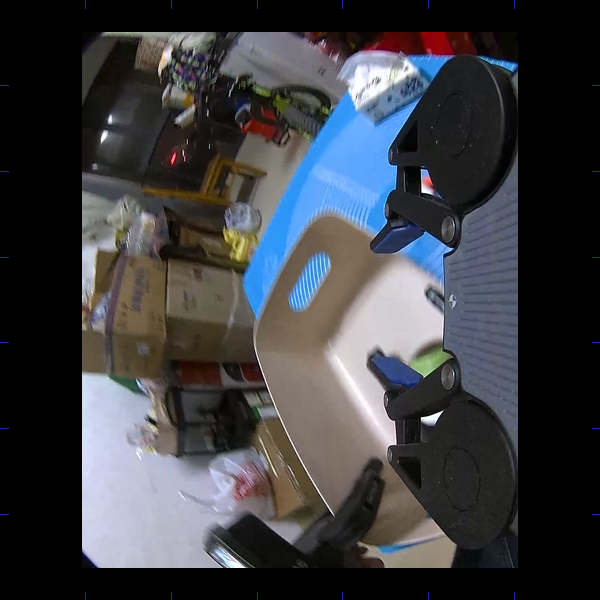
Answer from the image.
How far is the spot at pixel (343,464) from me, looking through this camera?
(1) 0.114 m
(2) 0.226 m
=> (2) 0.226 m
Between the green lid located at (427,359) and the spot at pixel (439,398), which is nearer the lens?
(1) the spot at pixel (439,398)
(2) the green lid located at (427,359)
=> (1) the spot at pixel (439,398)
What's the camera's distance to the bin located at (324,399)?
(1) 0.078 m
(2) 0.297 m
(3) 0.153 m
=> (2) 0.297 m
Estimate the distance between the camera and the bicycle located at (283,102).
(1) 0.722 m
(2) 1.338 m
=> (1) 0.722 m
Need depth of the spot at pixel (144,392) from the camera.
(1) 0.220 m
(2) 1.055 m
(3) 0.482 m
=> (2) 1.055 m
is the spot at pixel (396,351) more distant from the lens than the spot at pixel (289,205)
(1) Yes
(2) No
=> (2) No
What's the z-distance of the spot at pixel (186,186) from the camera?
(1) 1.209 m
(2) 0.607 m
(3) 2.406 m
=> (3) 2.406 m
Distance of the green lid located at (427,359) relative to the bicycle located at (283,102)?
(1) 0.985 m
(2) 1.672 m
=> (1) 0.985 m
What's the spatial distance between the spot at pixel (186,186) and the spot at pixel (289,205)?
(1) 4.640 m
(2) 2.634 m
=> (2) 2.634 m
